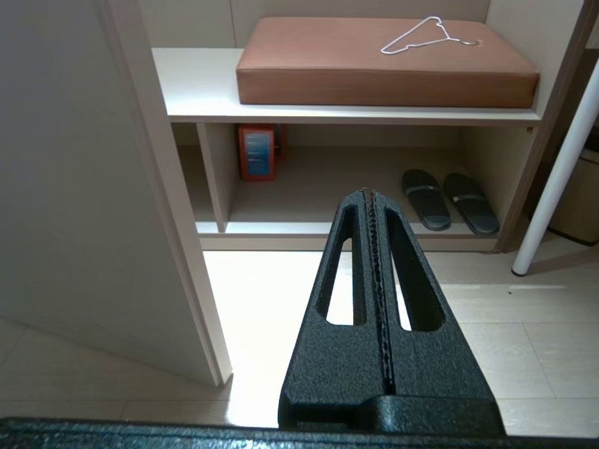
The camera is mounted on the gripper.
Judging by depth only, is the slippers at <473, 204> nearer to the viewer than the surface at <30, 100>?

No.

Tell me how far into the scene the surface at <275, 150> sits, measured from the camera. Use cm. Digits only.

145.0

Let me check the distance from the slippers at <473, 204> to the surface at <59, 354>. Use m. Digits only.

1.165

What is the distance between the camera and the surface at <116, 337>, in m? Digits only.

0.892

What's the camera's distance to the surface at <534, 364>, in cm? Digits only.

88.9

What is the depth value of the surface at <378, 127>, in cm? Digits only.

147.0

